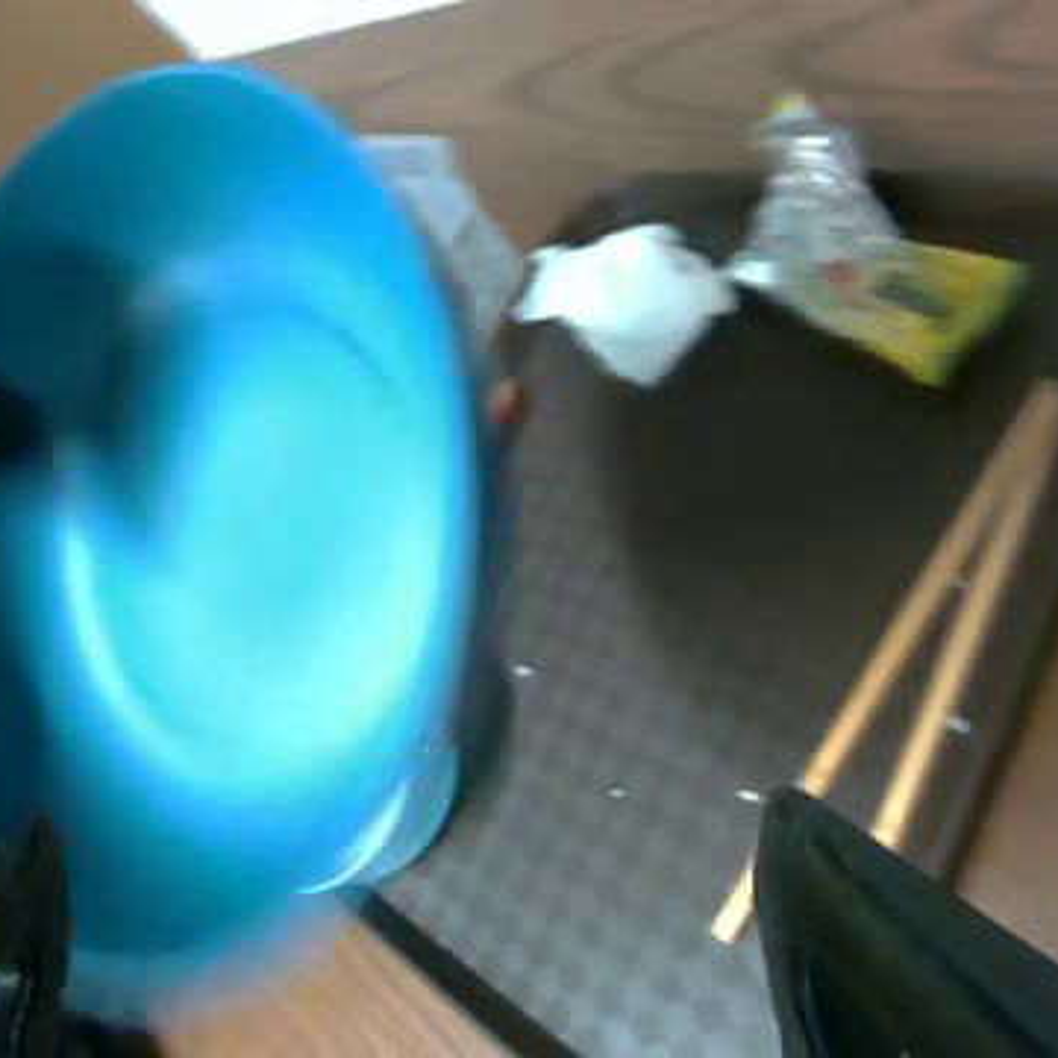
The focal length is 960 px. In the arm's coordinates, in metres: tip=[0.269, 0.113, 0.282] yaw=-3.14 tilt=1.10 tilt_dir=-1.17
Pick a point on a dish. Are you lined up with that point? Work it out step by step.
Dish: at (195, 504)
Where the gripper would land if it went straight down: (986, 1027)
Offset right in the picture ≈ -0.120 m
Offset up in the picture ≈ 0.117 m
Picture right, in the arm's axes = (cos(yaw), sin(yaw)) = (cos(-3.14), sin(-3.14)) = (-1.000, -0.002)
Picture up, in the arm's axes = (-sin(yaw), cos(yaw)) = (0.002, -1.000)
Move = offset right × picture right + offset up × picture up = -0.120 × (-1.000, -0.002) + 0.117 × (0.002, -1.000) = (0.120, -0.117) m
Target = tip + move = (0.269, 0.113) + (0.120, -0.117) = (0.389, -0.004) m
Distance to move = √(0.120² + (-0.117)²) = 0.168 m
Lined up (within 0.02 m)? 0.168 ≥ 0.02, so no
